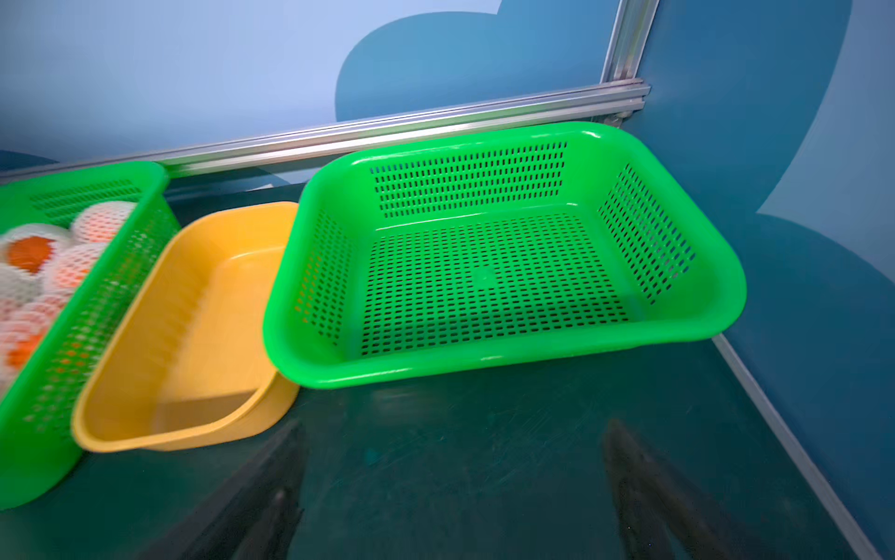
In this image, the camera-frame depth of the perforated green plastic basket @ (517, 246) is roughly 39.6 cm.
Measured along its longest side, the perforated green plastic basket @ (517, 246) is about 37.6 cm.
